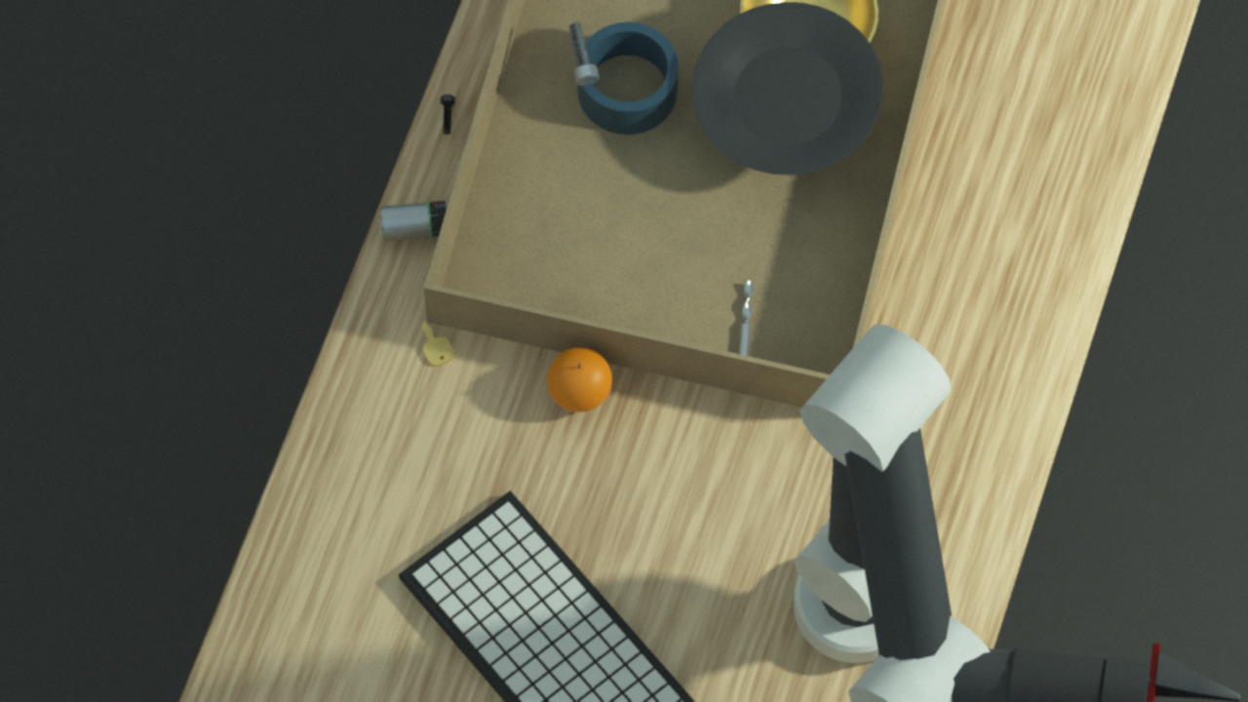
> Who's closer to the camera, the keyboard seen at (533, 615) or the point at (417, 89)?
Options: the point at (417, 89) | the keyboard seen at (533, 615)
the keyboard seen at (533, 615)
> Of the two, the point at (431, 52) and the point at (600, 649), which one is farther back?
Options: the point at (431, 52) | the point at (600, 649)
the point at (431, 52)
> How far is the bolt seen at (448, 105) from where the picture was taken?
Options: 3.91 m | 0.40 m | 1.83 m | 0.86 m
3.91 m
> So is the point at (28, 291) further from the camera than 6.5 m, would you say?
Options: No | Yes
No
